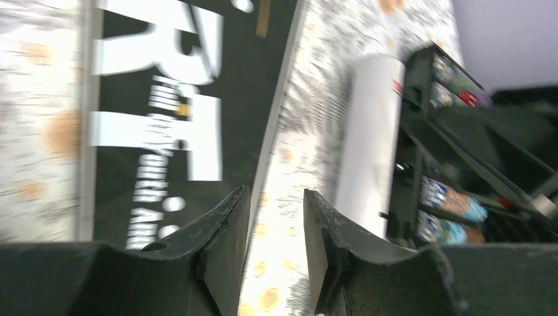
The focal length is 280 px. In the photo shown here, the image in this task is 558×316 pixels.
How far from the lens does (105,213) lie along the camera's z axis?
0.732ft

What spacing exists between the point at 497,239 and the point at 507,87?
293 millimetres

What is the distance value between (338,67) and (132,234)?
334 mm

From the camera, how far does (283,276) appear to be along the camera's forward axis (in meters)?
0.335

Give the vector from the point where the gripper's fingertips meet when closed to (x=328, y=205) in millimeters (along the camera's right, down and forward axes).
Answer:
(22, -1, -34)

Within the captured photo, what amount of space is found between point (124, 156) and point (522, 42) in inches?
28.67

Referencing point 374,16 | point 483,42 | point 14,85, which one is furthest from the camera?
point 483,42

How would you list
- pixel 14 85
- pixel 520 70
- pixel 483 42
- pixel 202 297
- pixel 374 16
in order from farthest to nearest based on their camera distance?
pixel 483 42
pixel 520 70
pixel 374 16
pixel 14 85
pixel 202 297

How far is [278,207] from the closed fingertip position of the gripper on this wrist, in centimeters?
19.1

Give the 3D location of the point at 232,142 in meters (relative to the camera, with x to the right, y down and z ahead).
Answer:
(-0.048, -0.019, 0.283)

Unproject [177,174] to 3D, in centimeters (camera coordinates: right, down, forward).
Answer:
(-9.1, 1.1, 24.8)

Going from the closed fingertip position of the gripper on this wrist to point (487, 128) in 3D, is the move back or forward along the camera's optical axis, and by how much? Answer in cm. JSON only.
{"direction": "forward", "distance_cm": 3.6}

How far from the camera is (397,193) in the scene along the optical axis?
0.424 metres

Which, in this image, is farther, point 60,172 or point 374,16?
point 374,16

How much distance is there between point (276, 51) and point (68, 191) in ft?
0.814

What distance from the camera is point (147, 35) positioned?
0.253 meters

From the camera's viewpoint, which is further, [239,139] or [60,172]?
[239,139]

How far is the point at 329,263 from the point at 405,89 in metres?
0.429

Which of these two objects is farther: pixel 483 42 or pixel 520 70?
pixel 483 42

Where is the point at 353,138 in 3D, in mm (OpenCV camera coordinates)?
(95, -29, 367)

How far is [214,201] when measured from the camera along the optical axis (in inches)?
10.38

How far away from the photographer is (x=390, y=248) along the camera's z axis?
74 millimetres

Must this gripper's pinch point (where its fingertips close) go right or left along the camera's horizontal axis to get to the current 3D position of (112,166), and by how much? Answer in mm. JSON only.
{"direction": "left", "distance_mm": 133}

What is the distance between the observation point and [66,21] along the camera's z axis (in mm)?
235

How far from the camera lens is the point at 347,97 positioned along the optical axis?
0.414m

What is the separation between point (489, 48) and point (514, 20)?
0.059m

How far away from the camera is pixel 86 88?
239 millimetres
